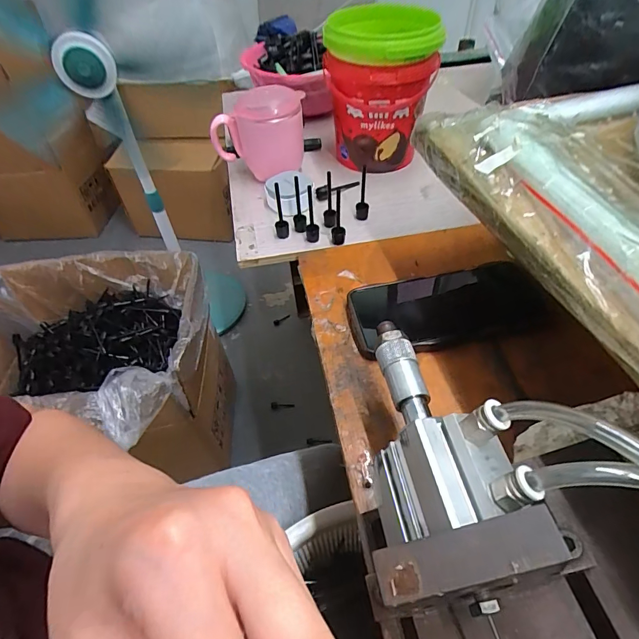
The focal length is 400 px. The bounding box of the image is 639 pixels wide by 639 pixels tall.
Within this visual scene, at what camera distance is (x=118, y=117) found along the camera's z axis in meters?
0.903

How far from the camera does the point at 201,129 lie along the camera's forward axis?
1346mm

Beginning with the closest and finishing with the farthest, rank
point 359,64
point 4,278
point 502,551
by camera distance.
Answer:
point 502,551 < point 359,64 < point 4,278

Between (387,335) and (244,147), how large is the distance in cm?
38.6

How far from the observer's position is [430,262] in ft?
1.361

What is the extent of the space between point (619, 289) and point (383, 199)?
0.349m

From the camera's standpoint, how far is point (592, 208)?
0.693 feet

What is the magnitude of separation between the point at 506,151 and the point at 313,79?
16.74 inches

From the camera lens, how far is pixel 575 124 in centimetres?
28.7

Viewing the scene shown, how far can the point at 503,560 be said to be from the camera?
14.4cm

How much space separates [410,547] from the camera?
6.19 inches

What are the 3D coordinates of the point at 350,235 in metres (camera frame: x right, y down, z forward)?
(0.035, -0.093, 0.449)

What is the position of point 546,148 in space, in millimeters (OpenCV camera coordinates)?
(141, -106, 252)

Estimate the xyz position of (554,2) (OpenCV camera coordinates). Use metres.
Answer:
(0.202, -0.272, 0.352)

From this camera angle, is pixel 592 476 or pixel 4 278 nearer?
pixel 592 476

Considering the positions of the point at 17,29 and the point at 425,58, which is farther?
the point at 17,29

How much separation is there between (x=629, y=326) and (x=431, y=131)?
0.685 feet

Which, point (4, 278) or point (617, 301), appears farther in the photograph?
point (4, 278)

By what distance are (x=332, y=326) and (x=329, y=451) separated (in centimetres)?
21.5

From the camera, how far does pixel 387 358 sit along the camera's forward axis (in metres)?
0.249

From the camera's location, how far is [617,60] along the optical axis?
0.341 metres

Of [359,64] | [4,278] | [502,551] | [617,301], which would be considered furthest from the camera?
[4,278]

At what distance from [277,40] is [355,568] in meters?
0.772
